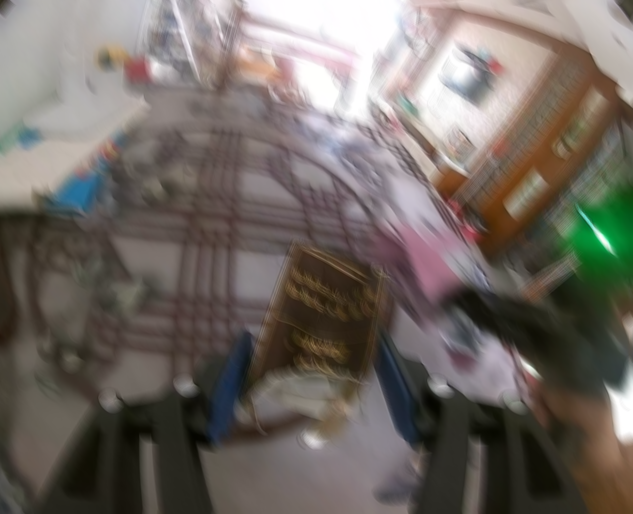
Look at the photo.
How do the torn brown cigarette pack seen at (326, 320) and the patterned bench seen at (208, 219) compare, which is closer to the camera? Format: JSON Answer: {"value": "torn brown cigarette pack"}
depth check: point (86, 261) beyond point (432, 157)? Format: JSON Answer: {"value": false}
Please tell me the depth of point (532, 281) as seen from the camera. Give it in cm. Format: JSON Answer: {"value_cm": 242.8}
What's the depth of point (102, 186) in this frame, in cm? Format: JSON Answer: {"value_cm": 23.2}
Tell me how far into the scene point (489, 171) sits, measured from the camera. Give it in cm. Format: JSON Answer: {"value_cm": 209.6}
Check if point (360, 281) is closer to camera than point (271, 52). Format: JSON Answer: {"value": true}
